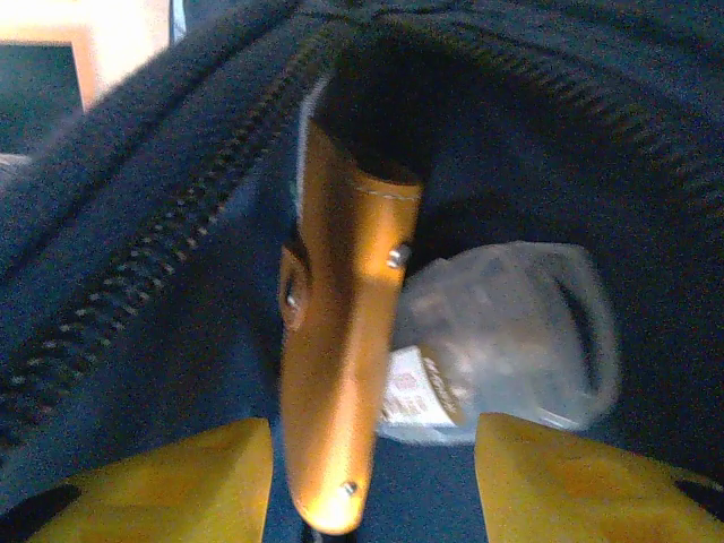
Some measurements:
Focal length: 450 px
To be in line with the orange case at (341,375), the fingertips should slide 0.008 m left.
Depth-wise, along the approach, the orange case at (341,375) lies in front of the fingers by 0.026 m.
